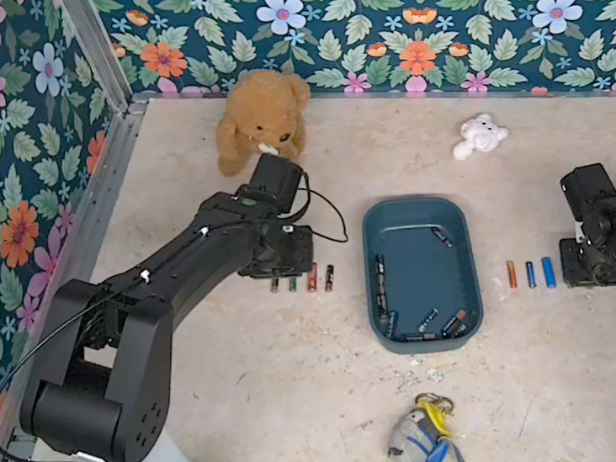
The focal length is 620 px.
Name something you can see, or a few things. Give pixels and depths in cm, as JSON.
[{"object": "teal plastic storage box", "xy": [423, 276], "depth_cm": 97.5}, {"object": "small white plush bunny", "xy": [479, 133], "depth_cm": 113.1}]
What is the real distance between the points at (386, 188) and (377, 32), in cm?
29.8
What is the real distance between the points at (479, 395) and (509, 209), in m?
0.326
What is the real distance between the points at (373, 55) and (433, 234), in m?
0.383
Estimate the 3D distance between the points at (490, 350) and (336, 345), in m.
0.228
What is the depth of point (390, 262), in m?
0.991
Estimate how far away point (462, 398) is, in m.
0.861
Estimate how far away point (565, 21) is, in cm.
113.7
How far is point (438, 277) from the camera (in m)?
0.975
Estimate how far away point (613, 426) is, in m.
0.843
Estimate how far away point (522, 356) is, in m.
0.900
